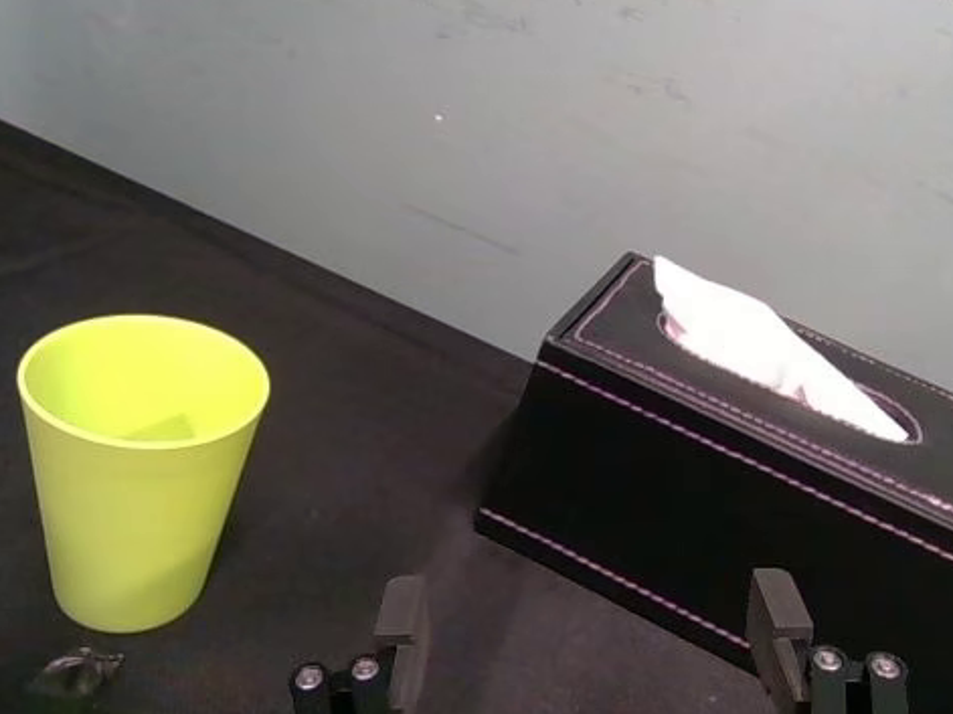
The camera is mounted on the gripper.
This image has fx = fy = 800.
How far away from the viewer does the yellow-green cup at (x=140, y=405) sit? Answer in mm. 252 millimetres
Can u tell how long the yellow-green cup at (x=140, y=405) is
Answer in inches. 3.7 inches
